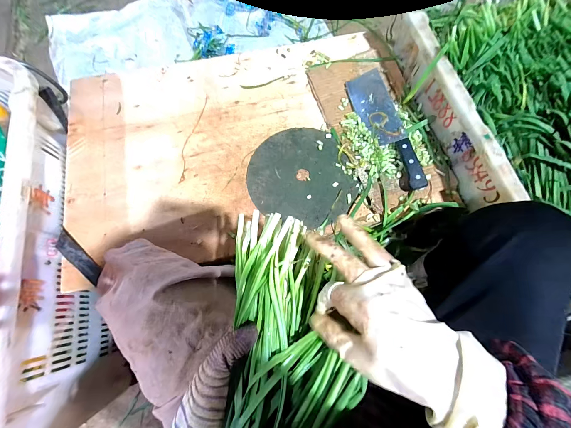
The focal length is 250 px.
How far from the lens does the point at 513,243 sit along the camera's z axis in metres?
0.287

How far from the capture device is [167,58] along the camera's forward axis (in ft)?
2.774

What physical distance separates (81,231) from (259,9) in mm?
927

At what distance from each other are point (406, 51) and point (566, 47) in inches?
10.01

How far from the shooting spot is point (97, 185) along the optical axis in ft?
1.539

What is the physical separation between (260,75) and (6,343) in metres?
0.600

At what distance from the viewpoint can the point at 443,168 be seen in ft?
1.522

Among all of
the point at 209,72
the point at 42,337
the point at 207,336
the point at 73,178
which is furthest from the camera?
the point at 209,72

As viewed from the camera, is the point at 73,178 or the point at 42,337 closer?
the point at 42,337

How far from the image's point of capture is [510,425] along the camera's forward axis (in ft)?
0.532

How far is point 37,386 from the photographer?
0.355 meters

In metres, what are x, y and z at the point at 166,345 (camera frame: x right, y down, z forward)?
(-0.141, 0.156, 0.294)

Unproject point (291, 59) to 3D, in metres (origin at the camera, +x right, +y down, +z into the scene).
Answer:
(0.014, -0.349, 0.559)

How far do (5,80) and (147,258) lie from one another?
43.5 centimetres

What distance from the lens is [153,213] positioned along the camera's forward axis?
45.5 centimetres

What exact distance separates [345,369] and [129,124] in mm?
570

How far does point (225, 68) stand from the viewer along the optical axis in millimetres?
553

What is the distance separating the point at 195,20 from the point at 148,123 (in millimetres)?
651

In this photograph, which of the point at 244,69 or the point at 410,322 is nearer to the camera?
the point at 410,322

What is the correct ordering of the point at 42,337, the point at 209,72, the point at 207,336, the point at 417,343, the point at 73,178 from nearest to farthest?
the point at 417,343
the point at 207,336
the point at 42,337
the point at 73,178
the point at 209,72

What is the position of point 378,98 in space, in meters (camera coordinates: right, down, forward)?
(0.186, -0.230, 0.493)

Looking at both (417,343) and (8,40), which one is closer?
(417,343)

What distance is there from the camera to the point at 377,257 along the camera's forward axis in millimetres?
233
